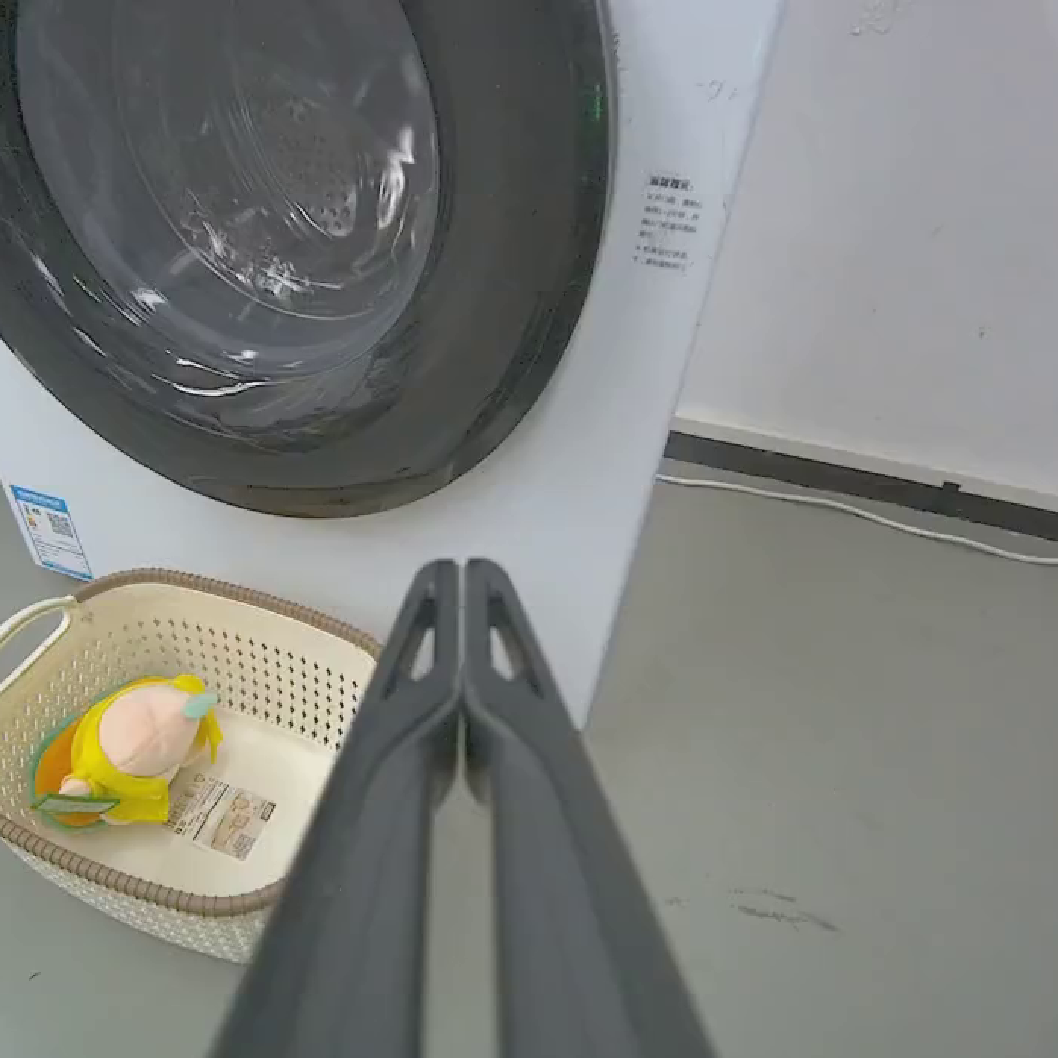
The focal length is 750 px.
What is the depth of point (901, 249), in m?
0.84
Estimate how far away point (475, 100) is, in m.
0.37
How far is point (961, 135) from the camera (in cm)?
75.5
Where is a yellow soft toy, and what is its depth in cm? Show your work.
Position in the image: (114, 760)
Edges: (125, 688), (131, 822)
Apparent size = √((131 - 125)² + (822 - 688)²) = 134 px
True size ≈ 9.9 cm
Distance from the camera = focal length · true size / apparent size = 750 · 9.9 / 134 = 55.4 cm
